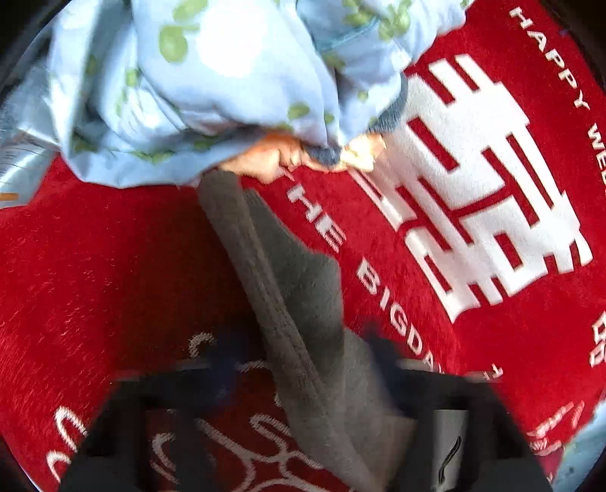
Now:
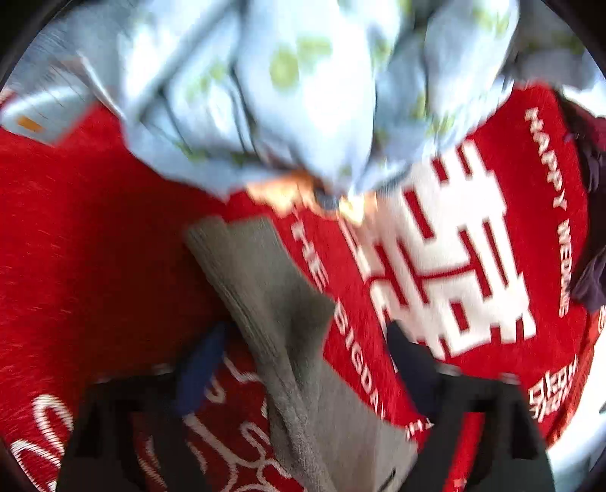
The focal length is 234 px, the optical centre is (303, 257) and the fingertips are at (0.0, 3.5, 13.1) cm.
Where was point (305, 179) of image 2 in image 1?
[283, 138]
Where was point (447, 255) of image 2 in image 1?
[477, 184]
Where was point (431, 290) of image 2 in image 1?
[471, 226]
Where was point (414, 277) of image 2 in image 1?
[449, 215]
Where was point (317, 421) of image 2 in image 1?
[340, 398]
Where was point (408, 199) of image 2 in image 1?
[416, 131]
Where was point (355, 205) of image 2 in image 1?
[359, 151]
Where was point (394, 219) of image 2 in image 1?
[408, 155]
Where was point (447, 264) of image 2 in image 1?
[480, 194]
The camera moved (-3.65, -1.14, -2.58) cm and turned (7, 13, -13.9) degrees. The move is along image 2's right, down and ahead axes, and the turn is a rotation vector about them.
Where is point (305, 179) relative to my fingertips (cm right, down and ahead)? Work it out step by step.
Match in image 1: (283, 138)
Lens distortion: small
Corrected for the turn = (283, 138) rotated by (-7, -13, 13.9) degrees = (256, 161)
Disparity in x = 256 - 305 = -49 px
Pixels from centre = 256 - 303 = -47 px
Depth = (focal length * move right - pixels from centre * move ahead) / disparity = (234 * (-3.65) - (-47) * (-2.58)) / (-49) = (-854.1 - 121.26) / (-49) = -975.36 / (-49) = 19.9 cm
Right of the camera ≈ 0.1 cm
Down from the camera ≈ -6.9 cm
Offset = (right, down, depth) - fingertips = (0.1, -6.9, 19.9) - (0.0, 3.5, 13.1) = (0.1, -10.4, 6.8) cm
Would closing now pinch that exact spot? no
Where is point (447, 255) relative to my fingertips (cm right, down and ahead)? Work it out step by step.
Match in image 1: (477, 184)
Lens distortion: too large to triangulate
Depth ≈ 29.1 cm
Right of the camera ≈ 20.6 cm
Down from the camera ≈ -0.2 cm
Offset = (right, down, depth) - fingertips = (20.6, -0.2, 29.1) - (0.0, 3.5, 13.1) = (20.6, -3.7, 16.0) cm
Would closing now pinch that exact spot? no
